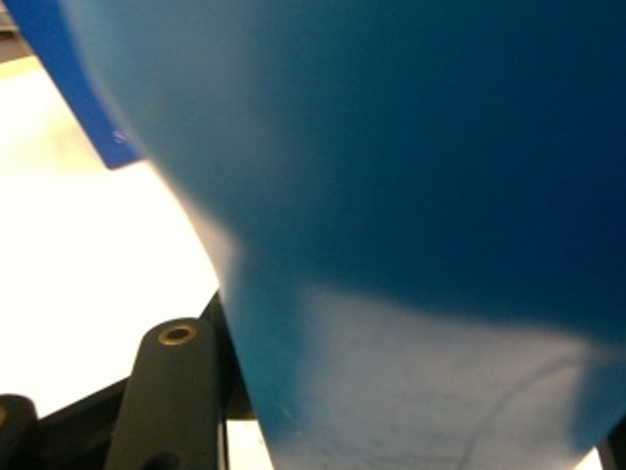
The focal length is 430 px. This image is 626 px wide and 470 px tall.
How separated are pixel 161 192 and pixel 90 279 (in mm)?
91

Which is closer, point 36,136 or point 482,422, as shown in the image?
point 482,422

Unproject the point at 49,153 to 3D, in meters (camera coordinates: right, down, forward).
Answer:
(-0.250, -0.078, 0.427)

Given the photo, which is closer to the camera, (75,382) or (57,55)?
(75,382)

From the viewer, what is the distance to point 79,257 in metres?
0.341

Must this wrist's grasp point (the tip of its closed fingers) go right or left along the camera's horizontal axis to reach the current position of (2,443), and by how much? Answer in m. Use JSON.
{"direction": "left", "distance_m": 0.060}

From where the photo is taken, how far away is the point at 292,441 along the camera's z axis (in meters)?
0.084

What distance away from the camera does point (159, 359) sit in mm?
75

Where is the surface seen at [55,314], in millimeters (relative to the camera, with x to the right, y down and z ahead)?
(-178, 55, 311)

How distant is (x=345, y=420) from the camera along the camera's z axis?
70 millimetres

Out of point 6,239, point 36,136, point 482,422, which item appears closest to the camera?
point 482,422

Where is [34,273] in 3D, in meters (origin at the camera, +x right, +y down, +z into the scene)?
(-0.208, 0.029, 0.336)

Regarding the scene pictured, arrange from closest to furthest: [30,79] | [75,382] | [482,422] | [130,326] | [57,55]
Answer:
[482,422], [75,382], [130,326], [57,55], [30,79]

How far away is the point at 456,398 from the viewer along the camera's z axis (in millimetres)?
60

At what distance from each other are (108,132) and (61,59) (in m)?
0.066

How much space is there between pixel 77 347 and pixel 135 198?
0.133 m

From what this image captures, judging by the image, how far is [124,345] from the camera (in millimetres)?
290

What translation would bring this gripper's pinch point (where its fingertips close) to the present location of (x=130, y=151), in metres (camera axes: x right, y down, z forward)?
(-0.181, -0.081, 0.283)

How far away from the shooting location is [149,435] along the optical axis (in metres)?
0.059

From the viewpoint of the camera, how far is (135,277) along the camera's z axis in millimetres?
324

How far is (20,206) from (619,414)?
440 millimetres

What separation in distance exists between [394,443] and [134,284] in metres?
0.286

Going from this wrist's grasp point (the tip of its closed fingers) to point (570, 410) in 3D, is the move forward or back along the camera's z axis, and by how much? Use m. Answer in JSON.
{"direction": "back", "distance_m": 0.052}

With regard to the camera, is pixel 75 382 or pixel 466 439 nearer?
pixel 466 439

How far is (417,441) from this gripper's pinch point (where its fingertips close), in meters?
0.051

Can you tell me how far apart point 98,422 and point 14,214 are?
0.376m

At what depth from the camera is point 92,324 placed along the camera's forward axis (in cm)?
30.3
